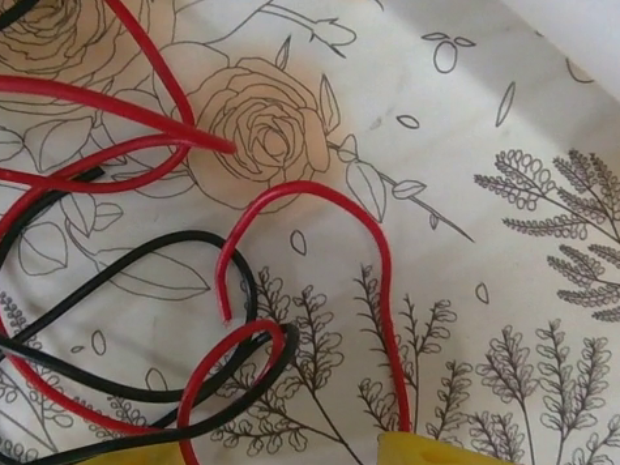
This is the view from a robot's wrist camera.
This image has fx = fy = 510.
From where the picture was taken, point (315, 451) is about 0.10 m away.
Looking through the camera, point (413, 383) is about 0.10 m away.
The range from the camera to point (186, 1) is 0.09 m.
